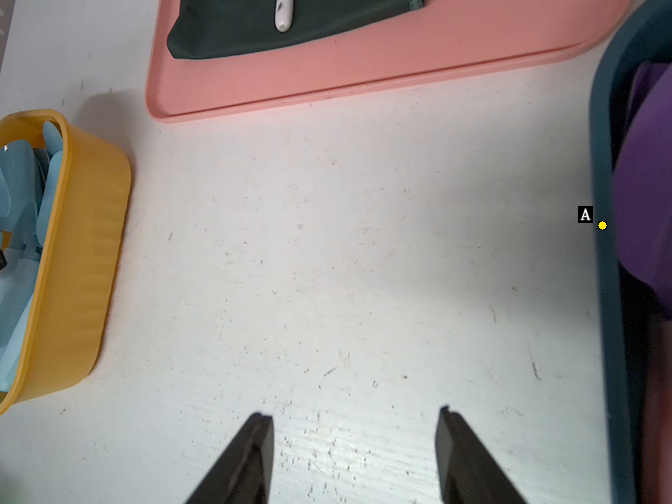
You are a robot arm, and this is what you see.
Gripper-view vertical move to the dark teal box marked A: up
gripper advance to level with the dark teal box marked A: 1.8 inches
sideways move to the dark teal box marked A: right: 3.4 inches
